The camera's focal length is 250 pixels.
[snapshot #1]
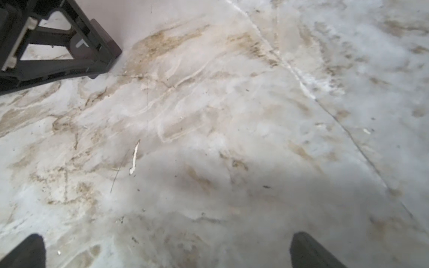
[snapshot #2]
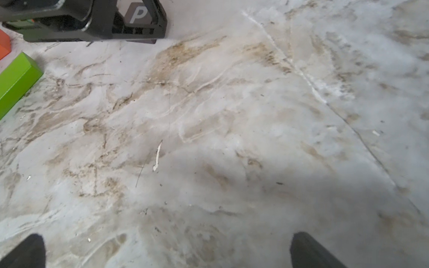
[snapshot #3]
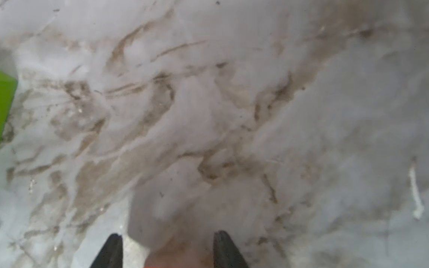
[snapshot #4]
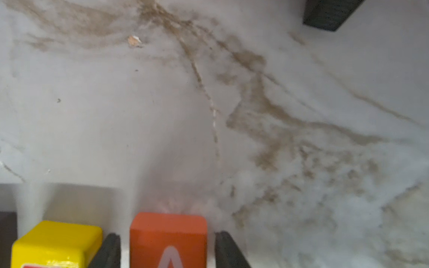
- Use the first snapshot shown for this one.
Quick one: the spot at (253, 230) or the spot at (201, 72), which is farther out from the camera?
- The spot at (201, 72) lies farther out.
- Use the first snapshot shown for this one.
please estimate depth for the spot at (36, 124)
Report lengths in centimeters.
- It's about 16.5 cm away.
